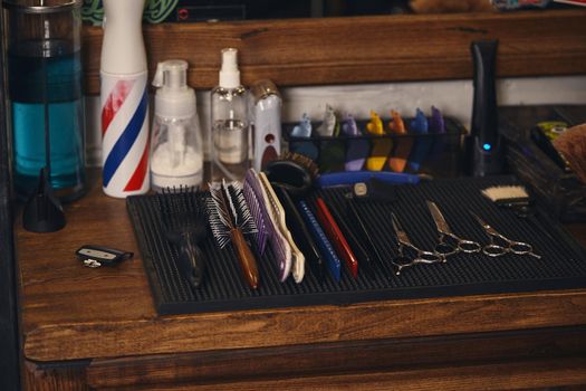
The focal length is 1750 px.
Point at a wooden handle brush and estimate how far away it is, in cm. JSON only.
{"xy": [233, 226], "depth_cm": 212.0}
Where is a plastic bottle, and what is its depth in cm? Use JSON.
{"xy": [229, 123], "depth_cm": 233.5}
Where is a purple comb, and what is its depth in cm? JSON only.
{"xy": [271, 228], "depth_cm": 207.4}
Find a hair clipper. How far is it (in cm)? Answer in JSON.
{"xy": [484, 115], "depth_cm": 235.2}
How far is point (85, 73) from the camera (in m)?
2.315
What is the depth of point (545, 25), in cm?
242.2
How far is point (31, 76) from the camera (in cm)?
219.5
